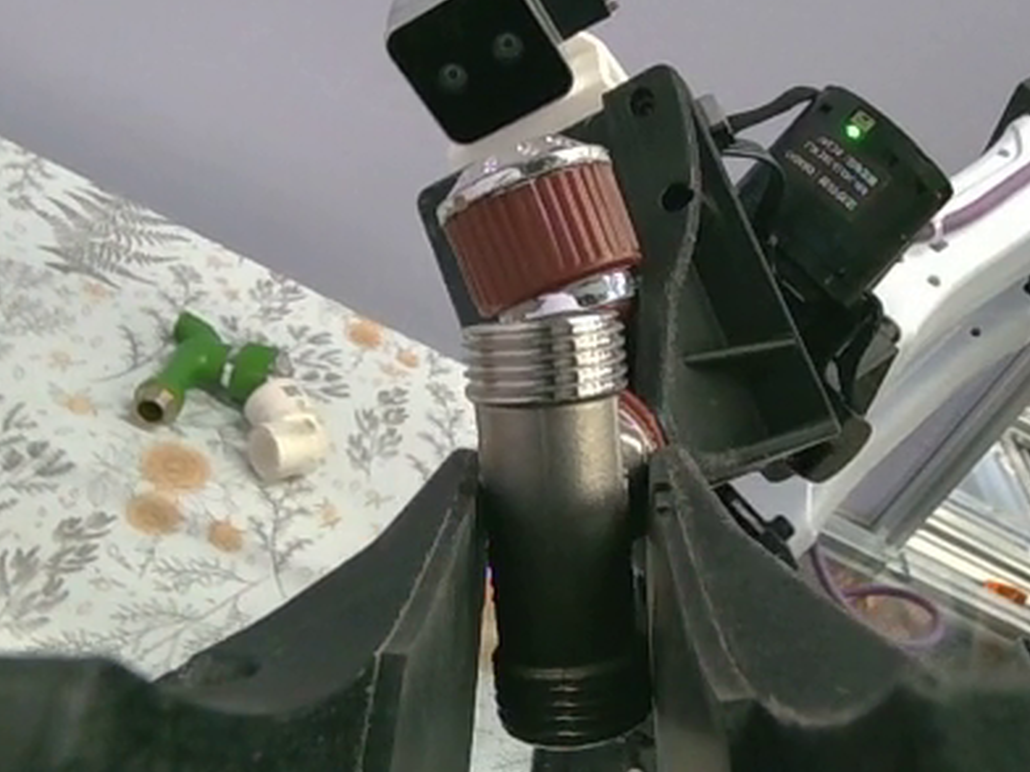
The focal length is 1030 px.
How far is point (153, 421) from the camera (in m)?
0.599
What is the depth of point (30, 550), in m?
0.491
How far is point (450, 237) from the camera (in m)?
0.207
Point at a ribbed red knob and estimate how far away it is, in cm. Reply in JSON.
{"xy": [534, 235], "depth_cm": 19.8}
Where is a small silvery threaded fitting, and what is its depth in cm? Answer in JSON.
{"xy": [545, 379], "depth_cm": 12.1}
